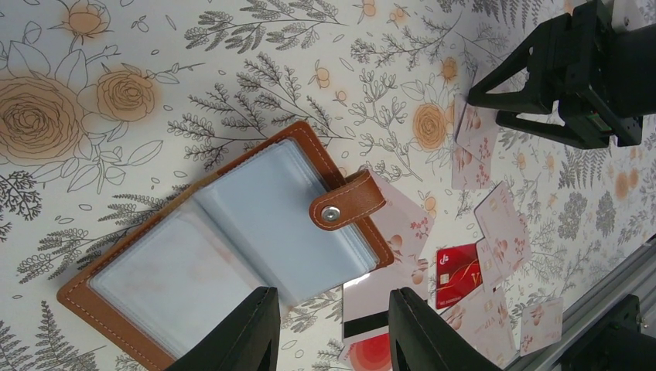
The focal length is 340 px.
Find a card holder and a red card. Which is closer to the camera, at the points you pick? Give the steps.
Card holder: at (242, 235), depth ~ 19.3 cm
Red card: at (459, 268), depth ~ 30.9 cm
Depths: 19.3 < 30.9
Closer: card holder
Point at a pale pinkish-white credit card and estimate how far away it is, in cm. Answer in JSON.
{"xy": [476, 317], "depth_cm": 32.5}
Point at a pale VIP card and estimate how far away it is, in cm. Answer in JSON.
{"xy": [504, 229], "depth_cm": 33.9}
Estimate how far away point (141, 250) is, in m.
0.169
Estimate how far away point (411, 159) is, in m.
0.274
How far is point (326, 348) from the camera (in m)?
0.242
